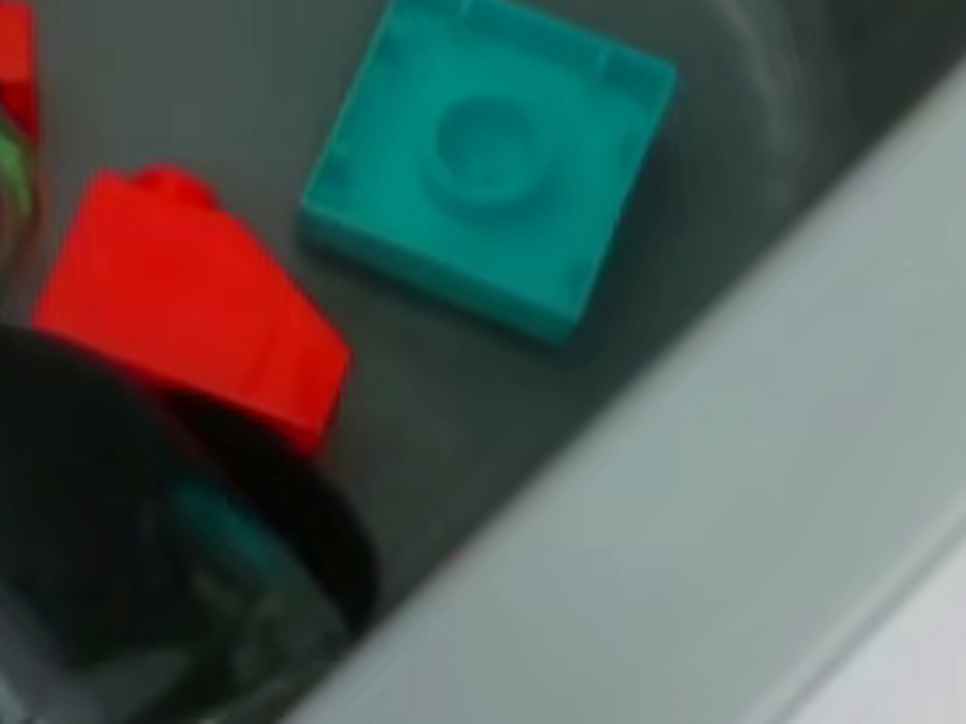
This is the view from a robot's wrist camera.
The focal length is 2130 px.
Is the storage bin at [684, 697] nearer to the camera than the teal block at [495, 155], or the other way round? The storage bin.
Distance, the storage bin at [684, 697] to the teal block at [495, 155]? 17 cm.
